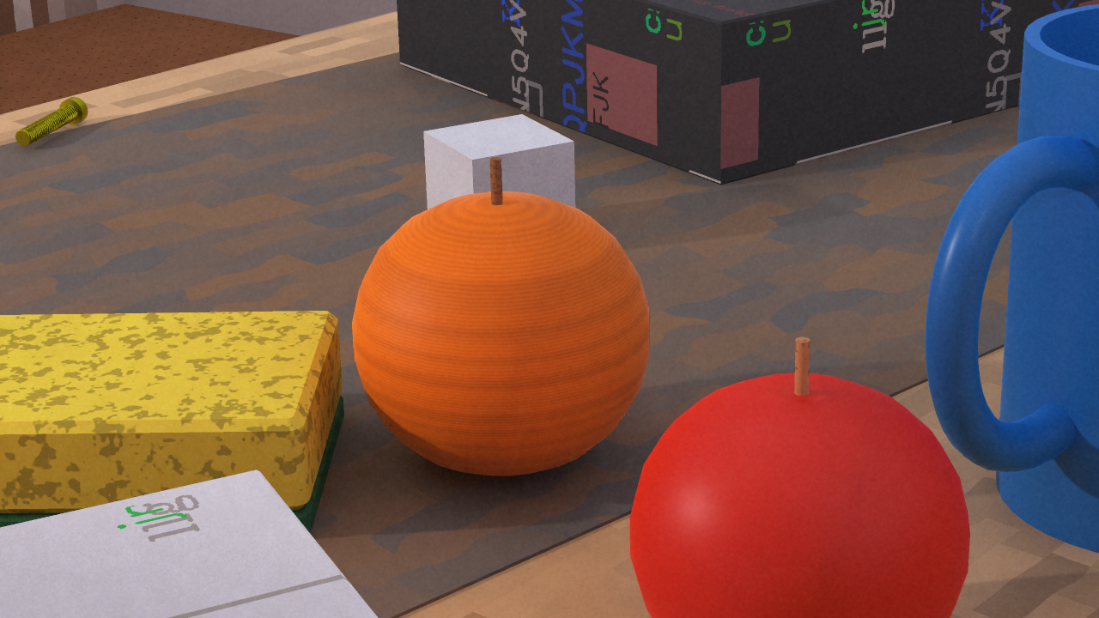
- I need the actual distance from the bolt at (53, 121) to the point at (483, 481), not the on-screen one. [meters]
= 0.315
- What's the 3D distance the mug at (1037, 295) to the point at (749, 226)? [meters]
= 0.197
- Estimate the distance between the camera and the mug at (1037, 295). [meters]
= 0.410
- For this photo, is the point at (447, 164) or the bolt at (53, 121) closer to the camera?
= point at (447, 164)
